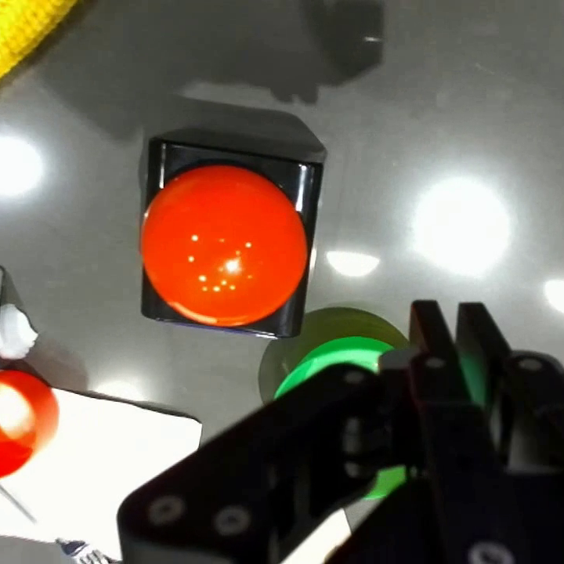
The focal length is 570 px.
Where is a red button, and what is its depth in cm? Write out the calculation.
Pixel: (221, 240)
Opposite edges: (141, 245), (306, 245)
Apparent span = 306 − 141 = 165 px
Physical span ≈ 8.7 cm
Depth = focal length × physical span / apparent span = 570 × 8.7 / 165 = 30.1 cm
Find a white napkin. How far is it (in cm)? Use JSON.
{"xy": [120, 441], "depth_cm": 45.4}
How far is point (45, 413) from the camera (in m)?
0.42
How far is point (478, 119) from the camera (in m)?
0.37
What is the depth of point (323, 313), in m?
0.42
